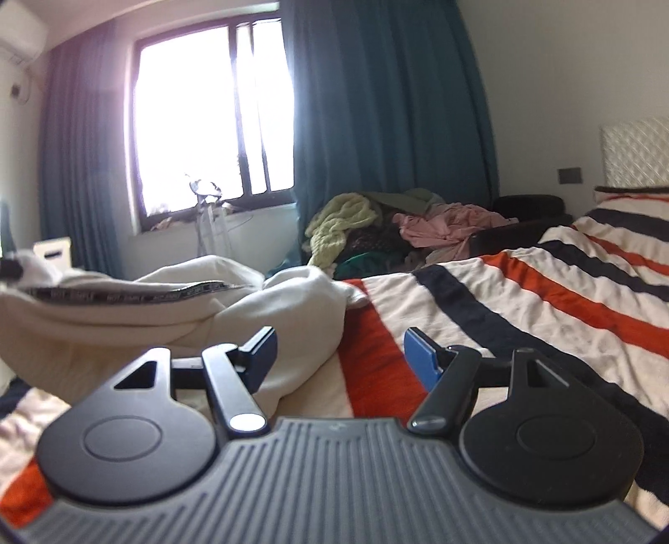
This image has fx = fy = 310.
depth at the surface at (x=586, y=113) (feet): 3.6
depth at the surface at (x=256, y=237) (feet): 5.9
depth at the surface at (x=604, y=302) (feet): 1.4
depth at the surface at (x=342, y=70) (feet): 5.6
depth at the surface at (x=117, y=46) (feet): 4.6
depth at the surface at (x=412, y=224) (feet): 4.9
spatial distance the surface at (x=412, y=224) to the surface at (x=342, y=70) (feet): 3.6
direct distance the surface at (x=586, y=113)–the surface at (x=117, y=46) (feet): 9.8
